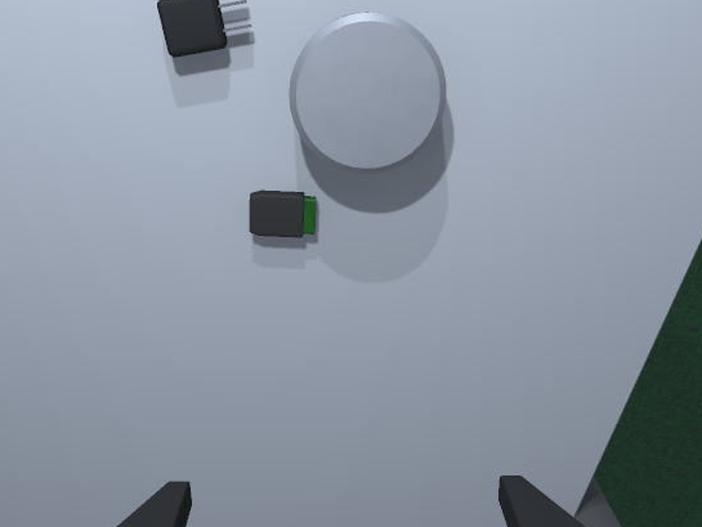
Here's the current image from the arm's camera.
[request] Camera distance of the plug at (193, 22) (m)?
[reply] 0.379 m
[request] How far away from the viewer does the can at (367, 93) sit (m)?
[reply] 0.376 m
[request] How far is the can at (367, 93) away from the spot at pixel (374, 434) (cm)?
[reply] 24.1 cm
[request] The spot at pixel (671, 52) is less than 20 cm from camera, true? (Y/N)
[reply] N
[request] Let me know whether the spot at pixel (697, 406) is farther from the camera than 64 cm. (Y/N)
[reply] Y
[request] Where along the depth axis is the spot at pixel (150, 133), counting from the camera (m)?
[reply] 0.414 m
